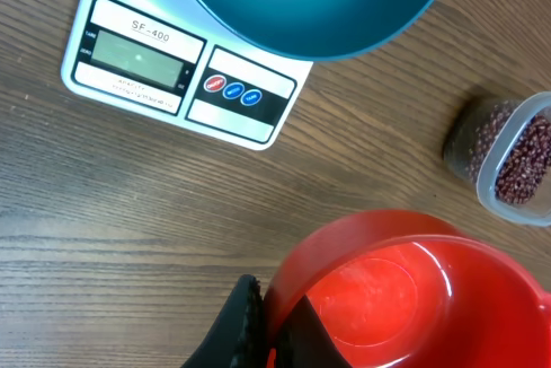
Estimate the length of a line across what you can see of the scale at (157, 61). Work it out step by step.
Physical size ≈ 15.1 cm
Edge pixels: (77, 14), (302, 84)
Size in the image = √((302 − 77)² + (84 − 14)²) = 236 px
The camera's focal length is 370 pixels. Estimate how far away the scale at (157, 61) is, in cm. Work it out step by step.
Depth = focal length × physical size / size in the image = 370 × 15.1 / 236 = 23.7 cm
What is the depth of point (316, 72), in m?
0.300
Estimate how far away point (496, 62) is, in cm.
37.4
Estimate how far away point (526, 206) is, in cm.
40.5
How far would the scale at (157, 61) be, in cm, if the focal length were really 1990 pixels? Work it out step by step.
Depth = focal length × physical size / size in the image = 1990 × 15.1 / 236 = 127.3 cm
